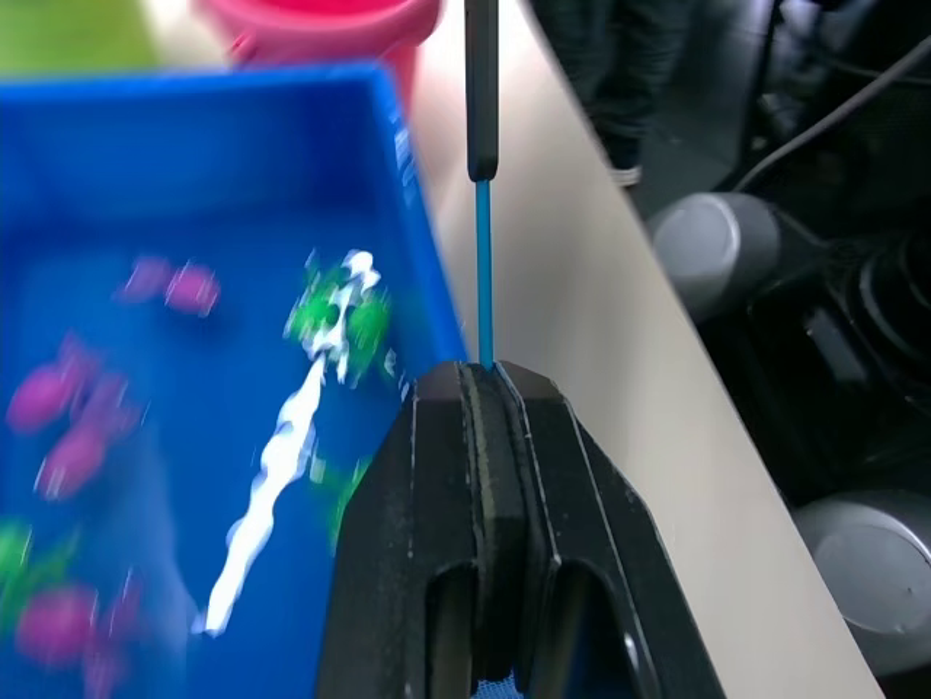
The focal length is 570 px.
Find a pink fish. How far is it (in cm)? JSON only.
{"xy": [189, 287], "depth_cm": 22.3}
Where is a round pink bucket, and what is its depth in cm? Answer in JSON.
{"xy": [272, 32], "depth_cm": 22.5}
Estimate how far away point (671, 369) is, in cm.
25.5
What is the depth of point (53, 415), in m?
0.20
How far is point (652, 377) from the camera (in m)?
0.25
